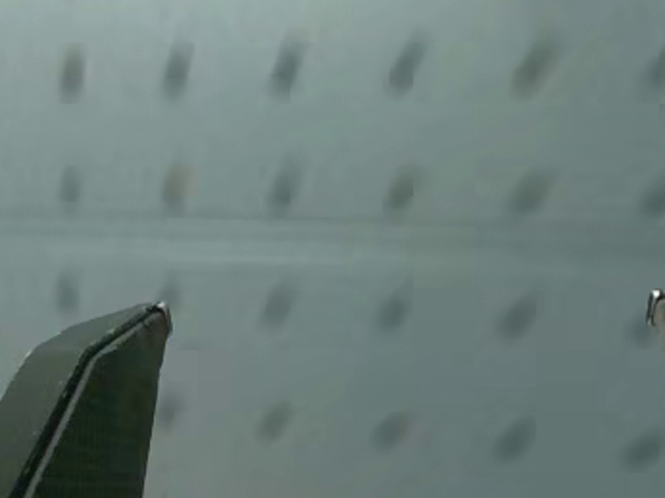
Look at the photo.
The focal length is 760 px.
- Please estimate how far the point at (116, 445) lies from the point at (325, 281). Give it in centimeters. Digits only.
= 7.8
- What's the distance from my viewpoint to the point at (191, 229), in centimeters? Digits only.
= 16.0
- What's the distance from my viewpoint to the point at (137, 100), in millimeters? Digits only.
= 163
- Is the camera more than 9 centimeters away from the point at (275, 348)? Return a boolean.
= True
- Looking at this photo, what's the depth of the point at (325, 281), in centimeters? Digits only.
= 15.4
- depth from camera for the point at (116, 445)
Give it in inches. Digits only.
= 3.2
